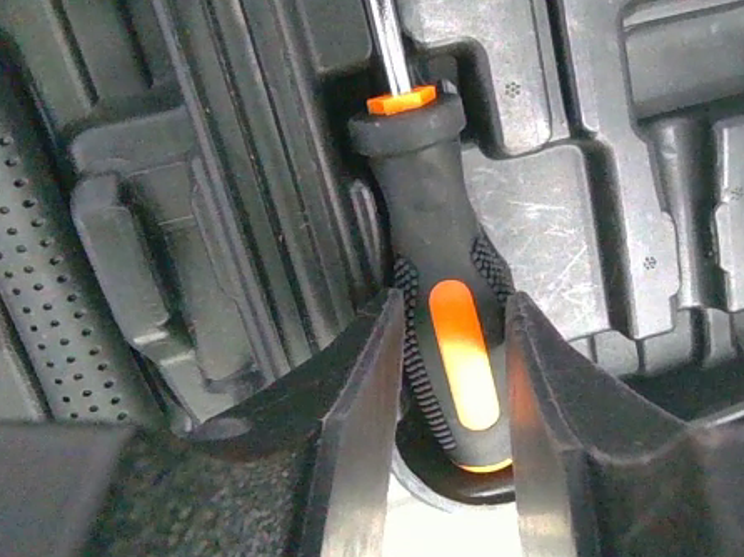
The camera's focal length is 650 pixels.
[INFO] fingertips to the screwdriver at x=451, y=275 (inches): 0.6
